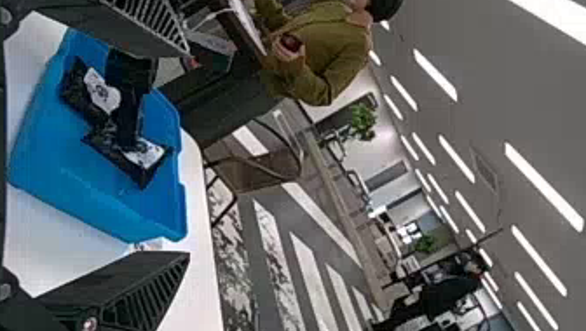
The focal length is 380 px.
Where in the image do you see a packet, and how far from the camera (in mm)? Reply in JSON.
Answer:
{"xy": [91, 94], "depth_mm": 613}

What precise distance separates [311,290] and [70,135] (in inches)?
134.92

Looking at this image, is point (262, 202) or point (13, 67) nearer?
point (13, 67)

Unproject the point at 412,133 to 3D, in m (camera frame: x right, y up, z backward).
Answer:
(2.411, 0.651, -7.447)

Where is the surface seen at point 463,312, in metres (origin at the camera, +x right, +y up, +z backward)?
(4.280, -3.713, -9.301)

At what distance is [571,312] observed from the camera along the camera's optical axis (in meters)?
5.733

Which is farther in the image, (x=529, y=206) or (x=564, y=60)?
(x=529, y=206)

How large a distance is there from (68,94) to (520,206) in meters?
6.053

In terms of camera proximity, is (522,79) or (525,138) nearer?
(522,79)

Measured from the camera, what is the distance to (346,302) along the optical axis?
469.1 cm

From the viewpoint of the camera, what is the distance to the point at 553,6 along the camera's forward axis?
2.356 m

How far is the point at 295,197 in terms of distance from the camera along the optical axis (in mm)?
5154

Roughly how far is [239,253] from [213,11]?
6.010ft

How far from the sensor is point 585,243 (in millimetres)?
3923

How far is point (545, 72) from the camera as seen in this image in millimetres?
2990

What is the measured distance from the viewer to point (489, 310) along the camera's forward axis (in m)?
9.519

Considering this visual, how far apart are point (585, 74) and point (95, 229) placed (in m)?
3.152

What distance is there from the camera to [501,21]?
325.9 cm
